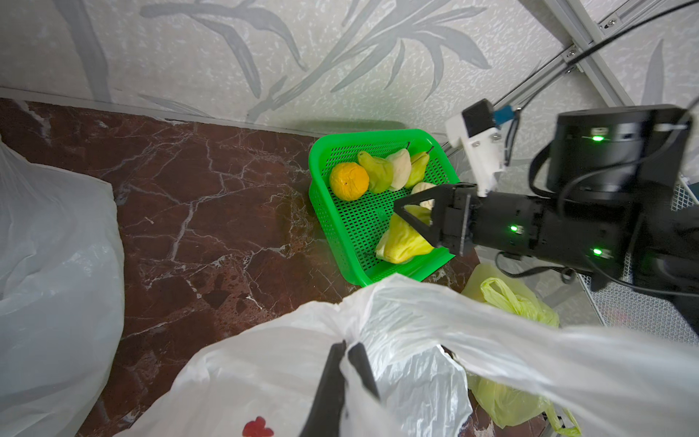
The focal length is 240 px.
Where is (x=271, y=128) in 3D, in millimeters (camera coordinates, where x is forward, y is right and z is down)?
(489, -153, -165)

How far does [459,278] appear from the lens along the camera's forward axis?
607mm

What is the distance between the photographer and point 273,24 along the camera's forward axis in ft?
1.11

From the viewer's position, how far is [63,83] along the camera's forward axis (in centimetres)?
32.2

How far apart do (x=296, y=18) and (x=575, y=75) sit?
61.7 centimetres

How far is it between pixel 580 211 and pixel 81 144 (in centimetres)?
55.2

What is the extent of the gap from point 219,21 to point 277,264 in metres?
0.32

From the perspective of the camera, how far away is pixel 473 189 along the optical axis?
0.27 m

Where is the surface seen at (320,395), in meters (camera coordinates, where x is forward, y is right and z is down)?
(0.068, -0.008, 0.047)

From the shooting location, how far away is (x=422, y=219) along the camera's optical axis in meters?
0.32

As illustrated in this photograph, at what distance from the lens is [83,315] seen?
23.8 centimetres

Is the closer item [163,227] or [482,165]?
[482,165]

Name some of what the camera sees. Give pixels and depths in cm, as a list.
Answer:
- green pear [403, 243]: 39.0 cm

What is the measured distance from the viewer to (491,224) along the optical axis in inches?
9.77

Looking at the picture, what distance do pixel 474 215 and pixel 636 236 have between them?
0.11 m

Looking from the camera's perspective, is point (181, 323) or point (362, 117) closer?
point (181, 323)

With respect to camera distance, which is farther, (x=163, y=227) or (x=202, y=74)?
(x=202, y=74)

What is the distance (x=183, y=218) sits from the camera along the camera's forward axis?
0.34 meters
